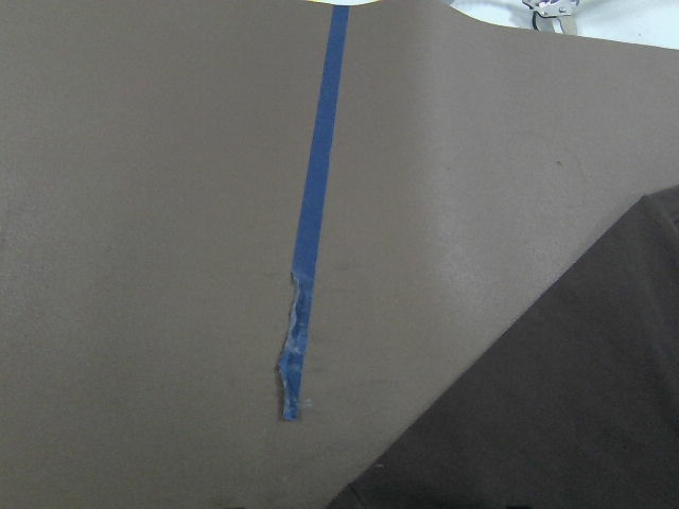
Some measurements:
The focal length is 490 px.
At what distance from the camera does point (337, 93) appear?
0.268 metres
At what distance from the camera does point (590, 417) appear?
0.183 metres
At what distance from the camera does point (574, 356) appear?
0.196 metres
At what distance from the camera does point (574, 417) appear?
0.182 metres
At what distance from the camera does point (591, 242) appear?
0.228 metres
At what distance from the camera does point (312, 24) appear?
0.299 metres
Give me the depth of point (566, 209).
0.237 metres
